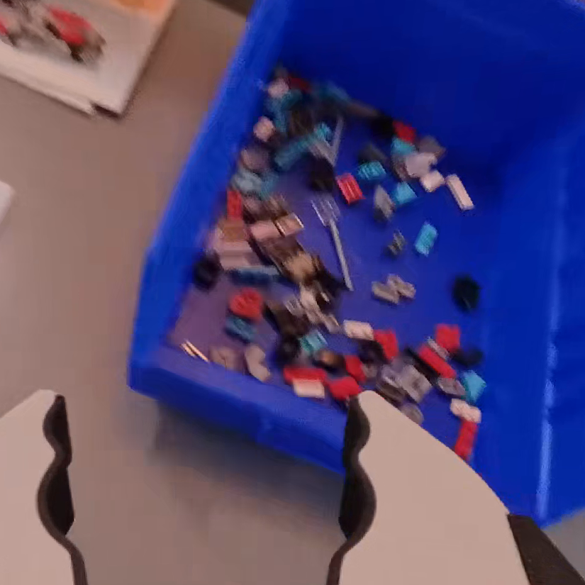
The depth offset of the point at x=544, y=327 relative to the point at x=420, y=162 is -9.6 cm.
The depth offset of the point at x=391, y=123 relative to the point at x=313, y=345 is 13.8 cm.
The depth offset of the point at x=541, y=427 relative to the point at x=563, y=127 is -13.9 cm.
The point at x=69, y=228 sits 31.4 cm from the camera.
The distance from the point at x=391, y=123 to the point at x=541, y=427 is 25.0 cm.
